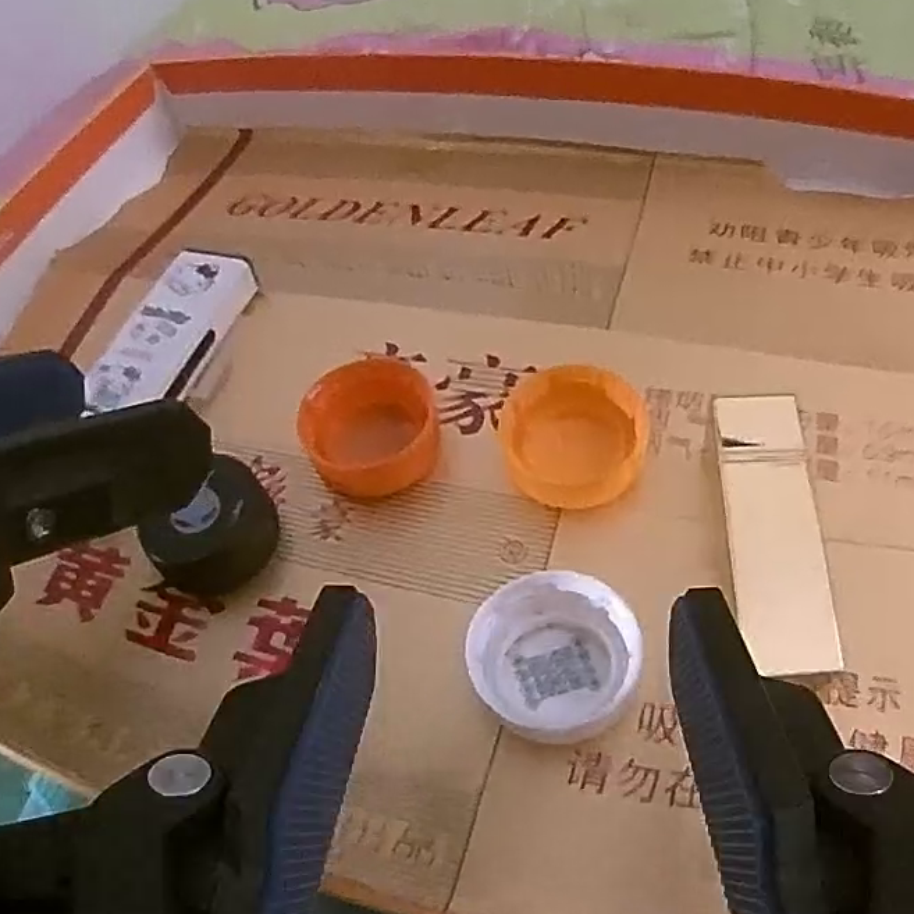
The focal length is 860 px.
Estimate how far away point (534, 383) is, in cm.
18.3
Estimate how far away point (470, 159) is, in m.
0.268
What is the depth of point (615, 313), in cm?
21.3
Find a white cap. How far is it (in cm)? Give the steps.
Position in the image: (555, 648)
Opposite edges: (496, 713), (616, 593)
Size in pixels = sqrt((616 - 496)^2 + (713 - 593)^2) = 170 px
True size: about 3.0 cm
Depth = focal length * true size / size in pixels = 860 * 3.0 / 170 = 15.2 cm
